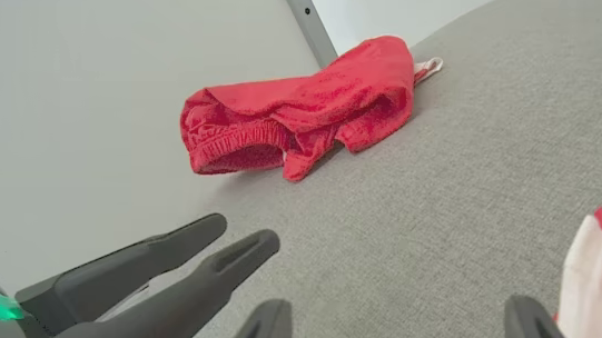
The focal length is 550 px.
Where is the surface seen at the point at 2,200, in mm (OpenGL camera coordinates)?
(-462, -58, -975)

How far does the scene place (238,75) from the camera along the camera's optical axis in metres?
1.105

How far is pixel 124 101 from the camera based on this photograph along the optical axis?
40.80 inches

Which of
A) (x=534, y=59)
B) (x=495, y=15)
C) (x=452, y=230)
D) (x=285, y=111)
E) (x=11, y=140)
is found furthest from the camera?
(x=11, y=140)

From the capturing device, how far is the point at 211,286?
20.6 cm

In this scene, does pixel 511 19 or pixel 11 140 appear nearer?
pixel 511 19

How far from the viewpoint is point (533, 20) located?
456 millimetres

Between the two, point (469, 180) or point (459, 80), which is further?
point (459, 80)

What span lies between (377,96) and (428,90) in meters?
0.060

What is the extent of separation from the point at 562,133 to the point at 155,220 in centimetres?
89.6

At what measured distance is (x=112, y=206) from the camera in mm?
1046

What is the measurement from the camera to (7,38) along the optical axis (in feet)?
3.147

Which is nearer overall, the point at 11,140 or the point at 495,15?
the point at 495,15

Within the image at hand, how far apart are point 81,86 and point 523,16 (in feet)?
2.454

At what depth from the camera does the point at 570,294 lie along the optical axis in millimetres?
155

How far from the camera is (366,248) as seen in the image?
0.301m

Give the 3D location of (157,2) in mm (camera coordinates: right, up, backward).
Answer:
(-224, 262, -1041)

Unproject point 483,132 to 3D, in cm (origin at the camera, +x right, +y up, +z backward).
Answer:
(10.8, 2.3, -32.5)

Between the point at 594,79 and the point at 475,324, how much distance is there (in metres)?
0.180

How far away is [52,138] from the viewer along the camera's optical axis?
3.280ft

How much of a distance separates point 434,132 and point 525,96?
0.061 metres

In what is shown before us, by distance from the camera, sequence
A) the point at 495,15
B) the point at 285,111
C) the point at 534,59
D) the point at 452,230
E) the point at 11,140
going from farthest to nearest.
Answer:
the point at 11,140 > the point at 495,15 > the point at 285,111 > the point at 534,59 > the point at 452,230

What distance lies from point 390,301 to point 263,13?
92.2 cm
